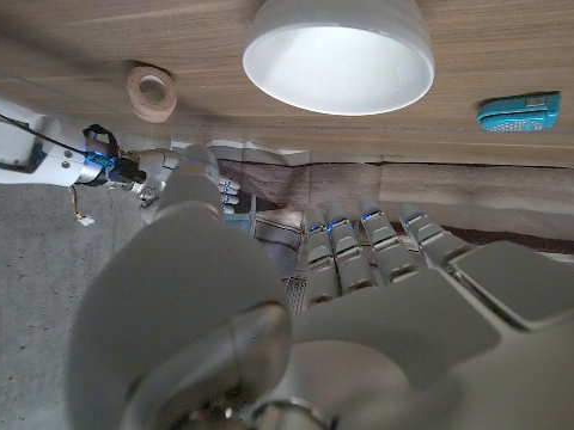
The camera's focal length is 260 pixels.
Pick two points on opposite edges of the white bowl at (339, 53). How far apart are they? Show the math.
Physical size ≈ 12.5 cm
Edges: (243, 57), (433, 57)
Size in the image = 433 - 243 = 190 px
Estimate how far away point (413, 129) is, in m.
0.509
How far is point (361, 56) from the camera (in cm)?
22.8
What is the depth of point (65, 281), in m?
0.783
